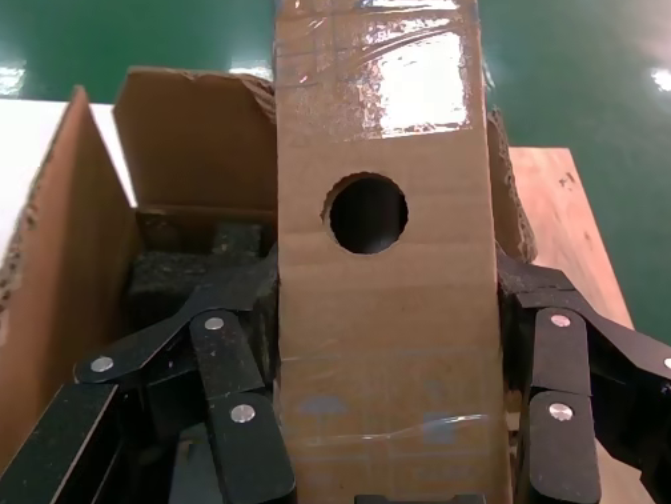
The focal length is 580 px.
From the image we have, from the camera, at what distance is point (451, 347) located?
13.1cm

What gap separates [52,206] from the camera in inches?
14.30

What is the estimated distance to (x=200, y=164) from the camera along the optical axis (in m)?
0.49

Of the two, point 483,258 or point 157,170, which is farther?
point 157,170

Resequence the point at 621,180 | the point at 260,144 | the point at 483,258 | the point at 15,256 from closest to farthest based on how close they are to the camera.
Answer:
the point at 483,258
the point at 15,256
the point at 260,144
the point at 621,180

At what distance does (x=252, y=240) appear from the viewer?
0.52 metres

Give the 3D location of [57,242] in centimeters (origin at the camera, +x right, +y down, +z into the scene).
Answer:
(-17.7, -0.7, 37.4)

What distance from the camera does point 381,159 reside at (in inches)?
5.39

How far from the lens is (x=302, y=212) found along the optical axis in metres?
0.14

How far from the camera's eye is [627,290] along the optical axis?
58.61 inches

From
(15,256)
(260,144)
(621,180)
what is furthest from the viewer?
(621,180)

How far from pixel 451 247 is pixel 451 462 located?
0.155ft

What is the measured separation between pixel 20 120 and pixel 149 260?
0.28m

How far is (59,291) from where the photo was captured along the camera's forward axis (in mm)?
377

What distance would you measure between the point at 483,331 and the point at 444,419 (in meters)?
0.02

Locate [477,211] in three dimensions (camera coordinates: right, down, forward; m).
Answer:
(0.033, -0.009, 0.134)

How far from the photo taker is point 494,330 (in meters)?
0.13

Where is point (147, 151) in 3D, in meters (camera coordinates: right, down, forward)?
(-0.153, -0.082, 0.476)

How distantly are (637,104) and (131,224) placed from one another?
1774mm

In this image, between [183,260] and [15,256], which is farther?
[183,260]

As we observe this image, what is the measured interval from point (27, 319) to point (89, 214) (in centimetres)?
11.2

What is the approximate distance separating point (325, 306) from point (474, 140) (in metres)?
0.05

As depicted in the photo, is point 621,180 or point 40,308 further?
point 621,180
